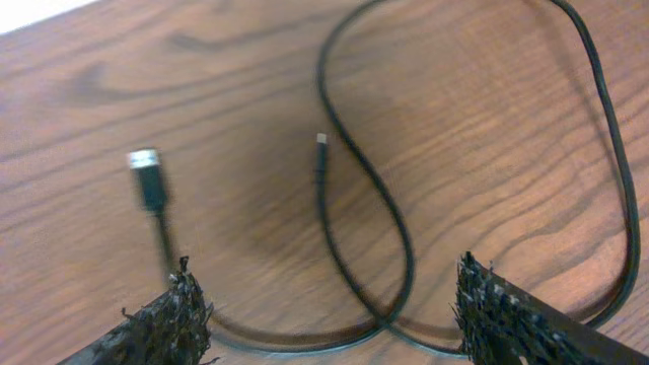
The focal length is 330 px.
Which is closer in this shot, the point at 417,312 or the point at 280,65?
the point at 417,312

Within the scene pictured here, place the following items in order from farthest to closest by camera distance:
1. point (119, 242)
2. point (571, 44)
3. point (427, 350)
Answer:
point (571, 44)
point (119, 242)
point (427, 350)

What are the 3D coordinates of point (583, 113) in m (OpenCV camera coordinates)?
(0.179, -0.046, 0.222)

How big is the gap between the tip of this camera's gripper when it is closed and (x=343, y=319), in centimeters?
9.9

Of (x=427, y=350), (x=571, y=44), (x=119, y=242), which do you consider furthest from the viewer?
(x=571, y=44)

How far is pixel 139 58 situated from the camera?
24.4 centimetres

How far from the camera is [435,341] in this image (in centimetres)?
17.9

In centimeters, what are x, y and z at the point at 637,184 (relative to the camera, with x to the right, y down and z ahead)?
(20.0, 0.2, 20.6)

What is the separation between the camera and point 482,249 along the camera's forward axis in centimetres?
19.4

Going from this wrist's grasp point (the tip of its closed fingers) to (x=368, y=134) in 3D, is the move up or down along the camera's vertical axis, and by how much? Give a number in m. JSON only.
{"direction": "up", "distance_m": 0.066}

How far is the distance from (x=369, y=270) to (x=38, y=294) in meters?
0.193

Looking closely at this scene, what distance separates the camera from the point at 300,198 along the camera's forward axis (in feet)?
0.682

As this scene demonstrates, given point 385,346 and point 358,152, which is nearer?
point 385,346

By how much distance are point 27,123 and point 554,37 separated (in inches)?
15.09

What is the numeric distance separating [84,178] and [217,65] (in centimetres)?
11.8

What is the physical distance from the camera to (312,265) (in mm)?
194

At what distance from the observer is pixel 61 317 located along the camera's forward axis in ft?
0.608

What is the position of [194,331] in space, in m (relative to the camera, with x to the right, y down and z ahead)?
(-0.036, 0.043, 0.094)

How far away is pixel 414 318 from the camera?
7.20 inches

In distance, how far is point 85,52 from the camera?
245 millimetres

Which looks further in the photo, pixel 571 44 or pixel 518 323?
pixel 571 44

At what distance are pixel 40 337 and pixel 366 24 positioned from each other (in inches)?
11.42

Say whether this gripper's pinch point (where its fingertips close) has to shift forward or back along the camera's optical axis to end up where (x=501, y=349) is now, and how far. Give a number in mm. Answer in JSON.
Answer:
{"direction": "back", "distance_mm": 28}

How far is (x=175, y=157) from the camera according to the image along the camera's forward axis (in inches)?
8.57

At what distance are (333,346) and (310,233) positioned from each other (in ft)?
0.208

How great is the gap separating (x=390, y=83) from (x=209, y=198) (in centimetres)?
14.6

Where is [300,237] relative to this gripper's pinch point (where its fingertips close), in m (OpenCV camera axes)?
(-0.012, 0.000, 0.105)
